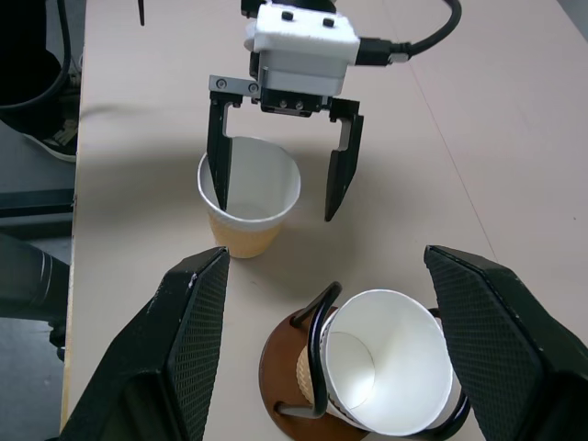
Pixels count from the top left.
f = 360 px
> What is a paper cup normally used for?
It is used for holding drinks.
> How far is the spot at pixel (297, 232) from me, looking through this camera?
34.4 centimetres
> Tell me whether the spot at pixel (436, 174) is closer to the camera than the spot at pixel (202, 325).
No
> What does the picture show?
A robot gripper reaches over a pale table toward a paper cup, while another cup sits in a brown holder with dark curved bars between the near gripper's fingers.
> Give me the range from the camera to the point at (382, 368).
27.1 centimetres
